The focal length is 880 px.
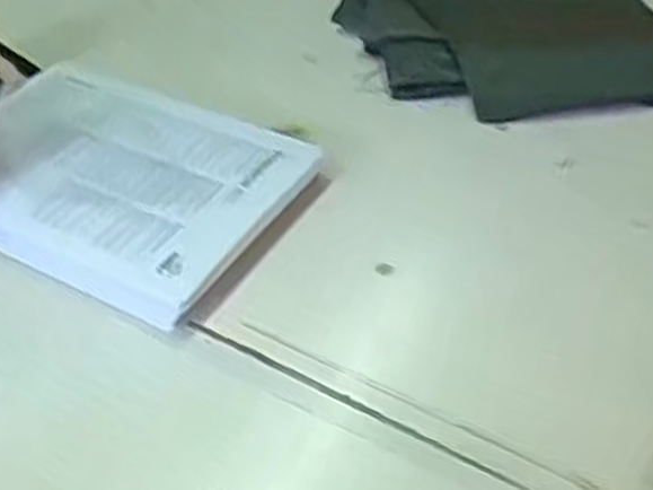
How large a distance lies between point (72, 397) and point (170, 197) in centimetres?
19.0

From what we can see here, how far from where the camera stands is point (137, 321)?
2.087 feet

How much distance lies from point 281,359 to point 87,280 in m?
0.162

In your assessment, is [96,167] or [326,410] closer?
[326,410]

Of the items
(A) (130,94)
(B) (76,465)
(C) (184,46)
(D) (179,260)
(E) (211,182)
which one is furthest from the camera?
(C) (184,46)

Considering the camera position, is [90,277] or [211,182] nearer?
[90,277]

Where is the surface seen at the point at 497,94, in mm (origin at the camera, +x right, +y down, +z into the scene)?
(167, -147, 858)

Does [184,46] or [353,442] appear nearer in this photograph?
[353,442]

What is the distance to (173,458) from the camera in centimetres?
56.8

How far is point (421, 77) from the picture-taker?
0.912m

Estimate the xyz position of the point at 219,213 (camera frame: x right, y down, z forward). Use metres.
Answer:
(-0.086, -0.025, 0.713)

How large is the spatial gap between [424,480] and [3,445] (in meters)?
0.270

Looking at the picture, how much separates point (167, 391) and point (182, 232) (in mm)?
135

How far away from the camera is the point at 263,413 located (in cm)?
59.2

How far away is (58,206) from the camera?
69.6 centimetres

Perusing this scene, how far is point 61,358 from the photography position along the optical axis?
0.616 metres

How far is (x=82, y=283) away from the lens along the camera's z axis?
0.663 meters

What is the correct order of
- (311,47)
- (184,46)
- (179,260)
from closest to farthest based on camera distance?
(179,260) → (311,47) → (184,46)

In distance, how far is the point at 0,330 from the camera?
63.3 cm

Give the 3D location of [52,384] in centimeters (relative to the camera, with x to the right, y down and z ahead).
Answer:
(-18.6, 9.5, 60.2)

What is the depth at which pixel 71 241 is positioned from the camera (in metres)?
0.675

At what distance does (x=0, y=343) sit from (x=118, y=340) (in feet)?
0.272

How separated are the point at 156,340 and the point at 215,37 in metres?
0.512
